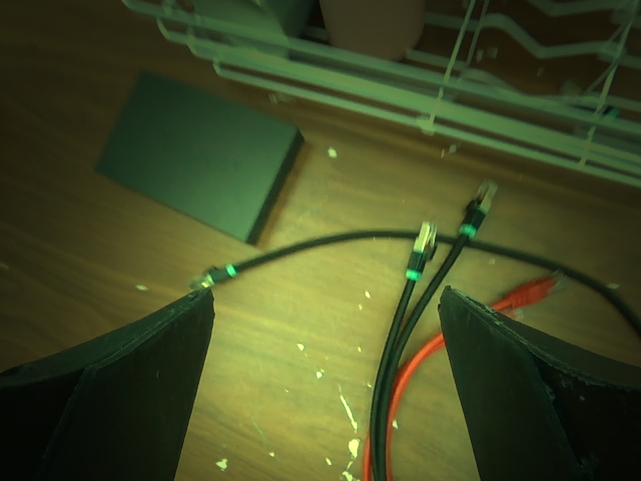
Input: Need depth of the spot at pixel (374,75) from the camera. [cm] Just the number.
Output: 31.6
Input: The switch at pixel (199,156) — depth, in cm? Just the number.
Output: 32.2
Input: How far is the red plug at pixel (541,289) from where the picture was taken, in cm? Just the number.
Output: 27.5
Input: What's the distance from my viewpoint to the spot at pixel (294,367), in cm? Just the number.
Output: 31.3
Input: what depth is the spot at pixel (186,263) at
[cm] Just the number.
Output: 34.0
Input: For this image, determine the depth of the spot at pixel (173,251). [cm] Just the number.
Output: 34.4
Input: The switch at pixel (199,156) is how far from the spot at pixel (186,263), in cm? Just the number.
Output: 9.1
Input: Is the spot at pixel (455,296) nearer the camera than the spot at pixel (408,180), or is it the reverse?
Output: spot at pixel (455,296)
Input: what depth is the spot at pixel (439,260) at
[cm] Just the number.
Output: 30.2
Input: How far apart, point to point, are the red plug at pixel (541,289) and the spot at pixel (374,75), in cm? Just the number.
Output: 20.6
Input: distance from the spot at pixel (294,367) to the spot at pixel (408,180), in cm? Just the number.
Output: 17.3
